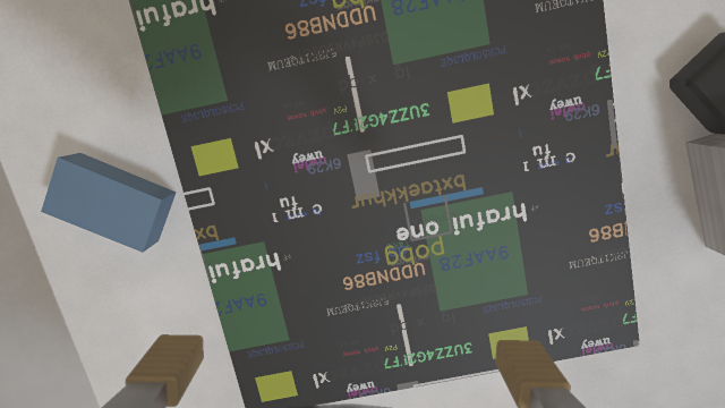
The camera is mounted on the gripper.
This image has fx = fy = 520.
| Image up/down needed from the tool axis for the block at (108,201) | Up. |
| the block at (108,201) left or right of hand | Left. |
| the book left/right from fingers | 1.7 centimetres to the right. |
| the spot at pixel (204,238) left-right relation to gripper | Left. |
